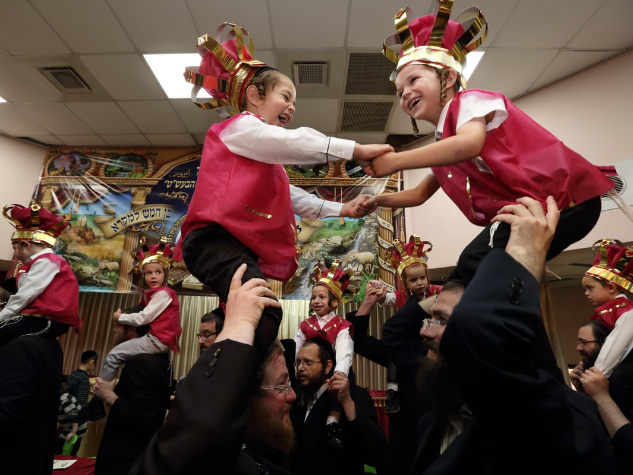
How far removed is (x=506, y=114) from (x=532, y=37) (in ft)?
13.7

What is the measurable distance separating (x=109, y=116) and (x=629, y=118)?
672 centimetres

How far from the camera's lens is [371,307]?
350 centimetres

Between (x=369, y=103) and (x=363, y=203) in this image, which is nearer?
(x=363, y=203)

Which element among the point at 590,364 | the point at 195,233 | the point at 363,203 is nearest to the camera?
the point at 195,233

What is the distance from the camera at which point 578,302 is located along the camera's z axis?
7955 mm

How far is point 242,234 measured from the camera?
4.75ft

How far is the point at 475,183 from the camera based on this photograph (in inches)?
57.7

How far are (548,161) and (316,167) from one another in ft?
2.99

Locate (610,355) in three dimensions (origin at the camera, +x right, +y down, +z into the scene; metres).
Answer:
(1.83, 0.74, 2.57)

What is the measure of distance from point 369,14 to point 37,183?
5793 mm

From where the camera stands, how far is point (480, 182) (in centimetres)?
144

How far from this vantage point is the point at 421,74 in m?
1.56

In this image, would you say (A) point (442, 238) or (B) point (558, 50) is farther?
(A) point (442, 238)

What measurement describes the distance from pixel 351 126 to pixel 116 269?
13.7 feet

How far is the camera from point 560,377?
1229 mm

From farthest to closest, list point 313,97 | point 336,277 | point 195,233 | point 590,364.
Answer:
point 313,97, point 336,277, point 590,364, point 195,233

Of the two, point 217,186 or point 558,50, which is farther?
point 558,50

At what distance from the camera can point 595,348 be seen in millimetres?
3012

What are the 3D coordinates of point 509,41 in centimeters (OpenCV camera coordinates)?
(219, -223, 467)

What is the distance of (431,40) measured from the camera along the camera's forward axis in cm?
162

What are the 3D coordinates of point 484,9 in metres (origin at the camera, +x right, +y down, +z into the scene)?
(1.73, -2.36, 4.23)

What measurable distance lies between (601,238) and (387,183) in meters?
2.78
